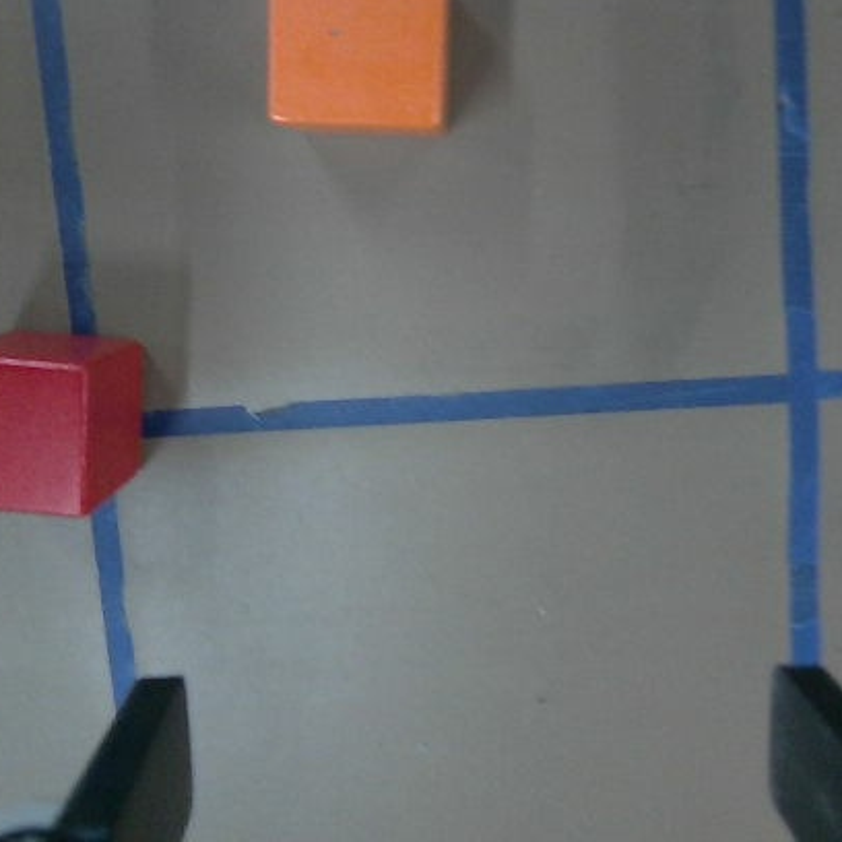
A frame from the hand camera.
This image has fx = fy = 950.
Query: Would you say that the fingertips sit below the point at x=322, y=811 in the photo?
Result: No.
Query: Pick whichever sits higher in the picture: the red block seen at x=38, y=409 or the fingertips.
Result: In the picture, the red block seen at x=38, y=409 appears higher than the fingertips.
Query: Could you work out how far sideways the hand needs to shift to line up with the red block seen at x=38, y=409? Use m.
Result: My estimate is 0.124 meters to the left.
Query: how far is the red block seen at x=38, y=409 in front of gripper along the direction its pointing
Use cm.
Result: Roughly 13.5 centimeters.
